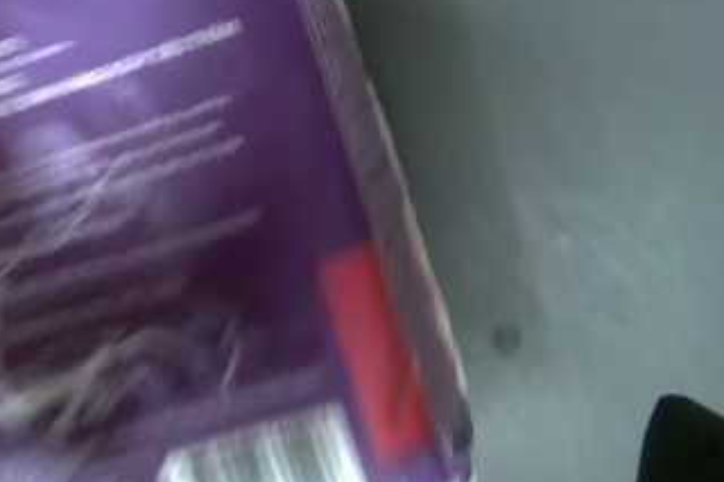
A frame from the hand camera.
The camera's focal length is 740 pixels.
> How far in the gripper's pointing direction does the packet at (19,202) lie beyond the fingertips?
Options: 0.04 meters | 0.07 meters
0.04 meters
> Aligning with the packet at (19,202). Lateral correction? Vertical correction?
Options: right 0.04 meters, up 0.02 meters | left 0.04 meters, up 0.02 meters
left 0.04 meters, up 0.02 meters
